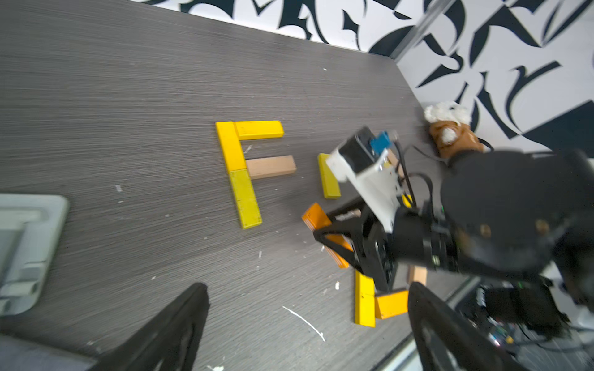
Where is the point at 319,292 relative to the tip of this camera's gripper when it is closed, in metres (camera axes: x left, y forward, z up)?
(-0.027, 0.228, -0.116)

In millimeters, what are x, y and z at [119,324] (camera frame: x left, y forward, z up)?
(195, 220, -146)

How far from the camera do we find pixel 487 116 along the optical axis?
26.68 inches

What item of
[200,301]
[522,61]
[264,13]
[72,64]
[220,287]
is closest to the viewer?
[200,301]

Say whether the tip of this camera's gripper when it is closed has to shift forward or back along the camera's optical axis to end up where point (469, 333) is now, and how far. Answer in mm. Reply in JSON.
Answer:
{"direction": "back", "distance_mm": 31}

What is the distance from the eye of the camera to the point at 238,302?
0.894 feet

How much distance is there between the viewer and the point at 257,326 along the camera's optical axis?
0.888ft

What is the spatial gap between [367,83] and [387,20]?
0.879 ft

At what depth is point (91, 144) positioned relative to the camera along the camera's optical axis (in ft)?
0.907

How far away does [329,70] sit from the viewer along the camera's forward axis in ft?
1.986

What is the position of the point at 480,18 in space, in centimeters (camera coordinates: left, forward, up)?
(-57.6, 66.6, 48.6)

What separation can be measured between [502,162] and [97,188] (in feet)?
1.309

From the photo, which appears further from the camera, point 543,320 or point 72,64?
point 543,320

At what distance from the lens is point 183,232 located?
0.279 metres

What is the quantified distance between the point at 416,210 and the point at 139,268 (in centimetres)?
31.6

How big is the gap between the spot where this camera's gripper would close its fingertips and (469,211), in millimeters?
105

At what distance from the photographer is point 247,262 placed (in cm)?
29.7

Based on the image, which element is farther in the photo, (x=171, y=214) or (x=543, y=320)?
(x=543, y=320)

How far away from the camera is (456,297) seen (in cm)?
43.5

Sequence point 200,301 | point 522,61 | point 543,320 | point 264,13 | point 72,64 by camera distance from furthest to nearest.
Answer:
1. point 522,61
2. point 264,13
3. point 543,320
4. point 72,64
5. point 200,301

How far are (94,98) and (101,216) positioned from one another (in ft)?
0.567

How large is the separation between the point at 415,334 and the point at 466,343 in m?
0.032

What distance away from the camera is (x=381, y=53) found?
2.809ft

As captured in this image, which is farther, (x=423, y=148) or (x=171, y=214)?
(x=423, y=148)

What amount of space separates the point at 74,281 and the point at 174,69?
33.4 centimetres

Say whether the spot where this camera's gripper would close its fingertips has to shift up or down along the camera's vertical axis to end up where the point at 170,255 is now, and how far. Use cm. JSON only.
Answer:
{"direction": "down", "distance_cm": 4.1}

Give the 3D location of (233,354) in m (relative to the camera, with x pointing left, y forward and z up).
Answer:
(0.083, 0.249, -0.199)
